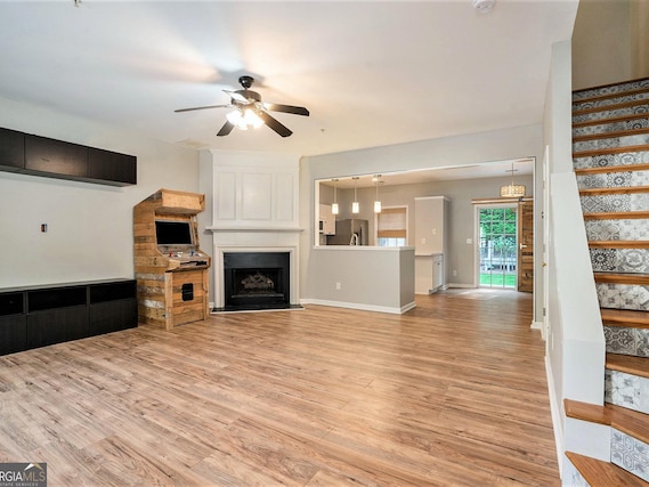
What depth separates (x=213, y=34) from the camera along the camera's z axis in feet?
8.25

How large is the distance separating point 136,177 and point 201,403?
351 cm

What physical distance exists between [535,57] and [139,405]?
4147mm

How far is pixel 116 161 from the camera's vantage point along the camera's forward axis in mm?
4353

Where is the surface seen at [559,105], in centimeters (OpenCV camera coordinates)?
(192, -113, 256)

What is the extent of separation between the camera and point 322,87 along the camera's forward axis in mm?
3339

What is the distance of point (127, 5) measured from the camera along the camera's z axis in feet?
7.31

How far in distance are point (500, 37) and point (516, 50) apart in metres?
0.29

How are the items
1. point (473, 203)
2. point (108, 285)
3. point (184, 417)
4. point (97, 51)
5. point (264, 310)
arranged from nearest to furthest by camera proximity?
point (184, 417)
point (97, 51)
point (108, 285)
point (264, 310)
point (473, 203)

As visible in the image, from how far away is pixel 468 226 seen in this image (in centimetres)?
810

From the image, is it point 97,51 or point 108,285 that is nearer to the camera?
point 97,51

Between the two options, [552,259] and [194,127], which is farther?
[194,127]

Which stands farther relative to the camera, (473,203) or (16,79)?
(473,203)

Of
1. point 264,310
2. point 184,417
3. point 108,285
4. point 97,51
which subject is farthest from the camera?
point 264,310

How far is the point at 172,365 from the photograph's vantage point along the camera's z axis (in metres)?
3.05

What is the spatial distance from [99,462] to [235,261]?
13.3ft

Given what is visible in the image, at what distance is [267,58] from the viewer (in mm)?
2827

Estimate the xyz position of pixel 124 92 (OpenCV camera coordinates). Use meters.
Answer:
(-2.11, -1.60, 3.54)

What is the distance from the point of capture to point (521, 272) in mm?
7462

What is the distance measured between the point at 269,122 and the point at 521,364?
3341mm

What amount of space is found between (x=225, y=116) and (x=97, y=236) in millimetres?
2357

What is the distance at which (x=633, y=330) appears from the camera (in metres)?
1.51

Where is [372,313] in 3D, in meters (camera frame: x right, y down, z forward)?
(0.79, 1.13, 5.21)
